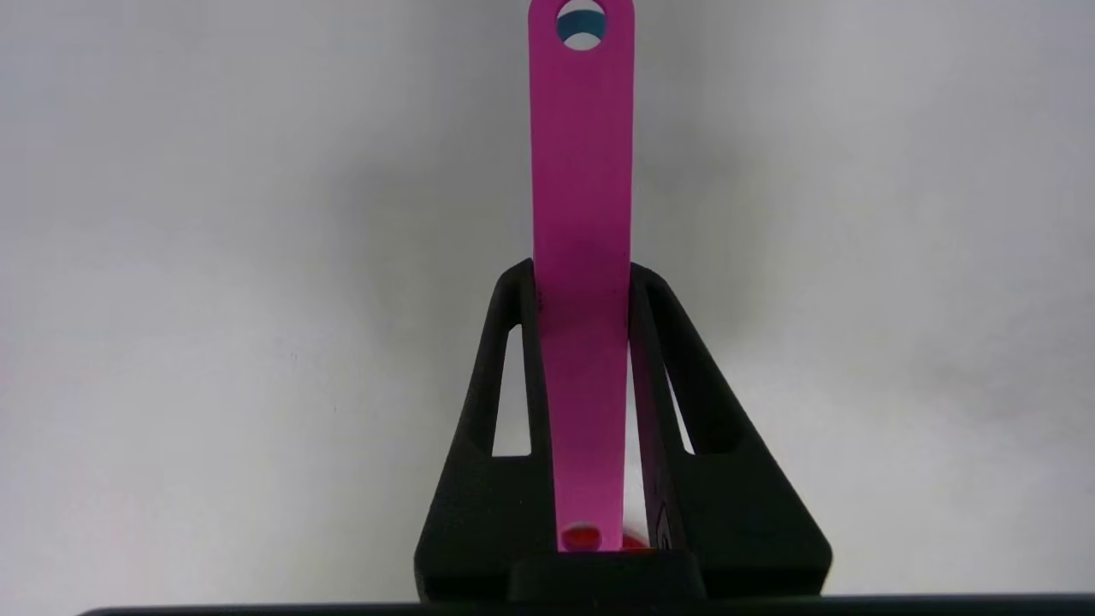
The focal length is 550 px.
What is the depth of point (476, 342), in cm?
15.3
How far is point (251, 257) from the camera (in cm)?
14.6
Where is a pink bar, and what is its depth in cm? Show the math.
Pixel: (583, 154)
Endpoints: (535, 275), (630, 275)
Apparent size = 630 - 535 = 95 px
Actual size ~ 2.0 cm
Distance = focal length * actual size / apparent size = 550 * 2.0 / 95 = 11.6 cm
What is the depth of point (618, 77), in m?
0.101
